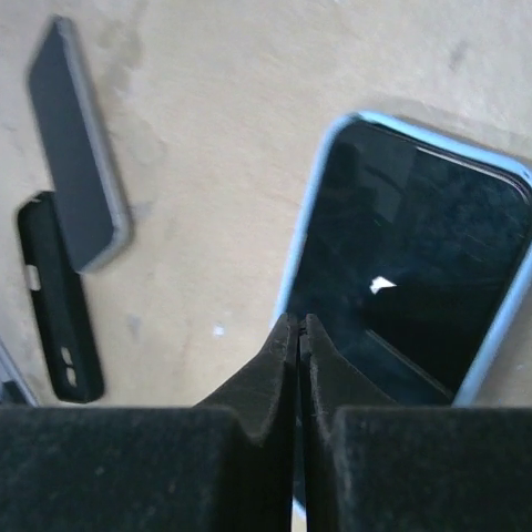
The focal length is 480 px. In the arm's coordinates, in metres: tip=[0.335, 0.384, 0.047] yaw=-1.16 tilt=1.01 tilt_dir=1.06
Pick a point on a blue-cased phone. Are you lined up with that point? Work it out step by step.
Blue-cased phone: at (412, 277)
Spot straight below the gripper: (337, 312)
Offset right in the image ≈ 0.029 m
Offset up in the image ≈ 0.016 m
Image right, in the arm's axes = (cos(yaw), sin(yaw)) = (cos(-1.16), sin(-1.16)) = (0.399, -0.917)
Image up, in the arm's axes = (-sin(yaw), cos(yaw)) = (0.917, 0.399)
Move = offset right × image right + offset up × image up = 0.029 × (0.399, -0.917) + 0.016 × (0.917, 0.399) = (0.026, -0.020) m
New position = tip + move = (0.335, 0.384) + (0.026, -0.020) = (0.361, 0.364) m
Distance to move = √(0.026² + (-0.020)²) = 0.033 m
Lined up (within 0.02 m)? 0.033 ≥ 0.02, so no
